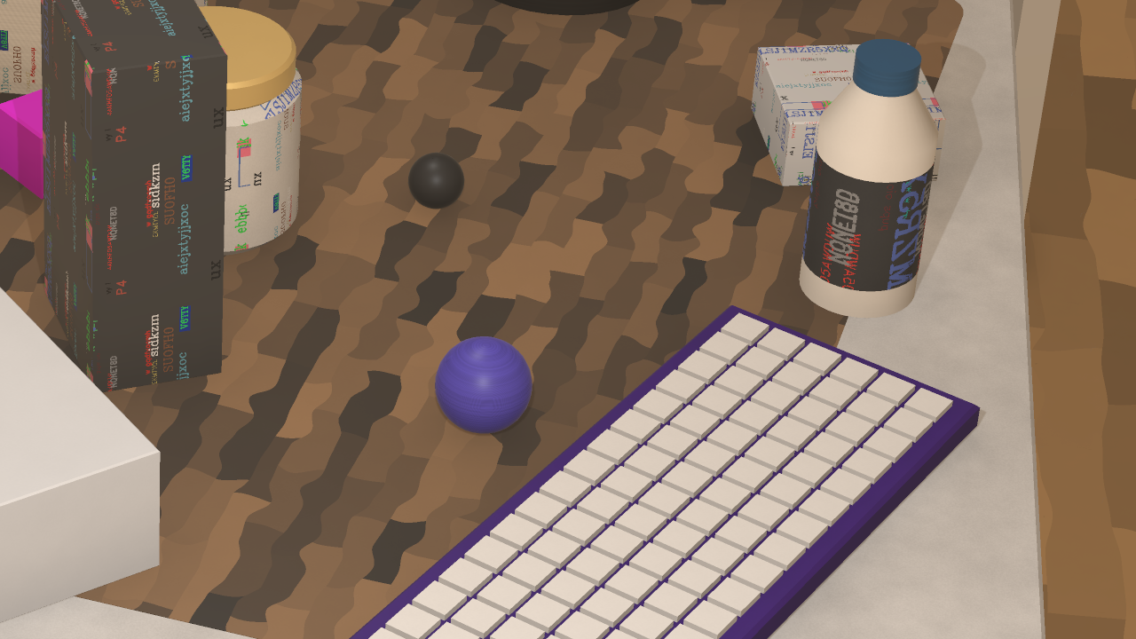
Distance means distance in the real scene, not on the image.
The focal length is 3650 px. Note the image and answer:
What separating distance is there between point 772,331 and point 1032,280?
5.766 ft

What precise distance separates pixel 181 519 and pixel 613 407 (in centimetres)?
20.1

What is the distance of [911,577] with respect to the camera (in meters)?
1.549

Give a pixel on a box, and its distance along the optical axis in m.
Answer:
(134, 186), 1.562 m

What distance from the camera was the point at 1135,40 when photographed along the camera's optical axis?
12.386 ft

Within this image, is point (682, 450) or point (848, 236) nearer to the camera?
point (682, 450)

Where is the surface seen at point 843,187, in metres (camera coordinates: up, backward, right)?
(0.060, -1.673, 0.126)

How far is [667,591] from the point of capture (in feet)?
4.928

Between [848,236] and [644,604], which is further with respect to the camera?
[848,236]

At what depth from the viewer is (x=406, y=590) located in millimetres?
1495

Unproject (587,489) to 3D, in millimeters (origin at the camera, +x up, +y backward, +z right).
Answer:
(-72, -1558, 9)

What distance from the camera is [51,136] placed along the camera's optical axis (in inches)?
63.50

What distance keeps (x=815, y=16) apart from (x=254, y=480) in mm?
510

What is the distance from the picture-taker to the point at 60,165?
160.5cm

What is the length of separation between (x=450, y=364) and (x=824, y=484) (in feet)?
0.560

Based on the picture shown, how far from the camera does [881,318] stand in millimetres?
1710

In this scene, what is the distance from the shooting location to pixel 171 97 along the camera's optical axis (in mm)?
1544

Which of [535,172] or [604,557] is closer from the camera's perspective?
[604,557]
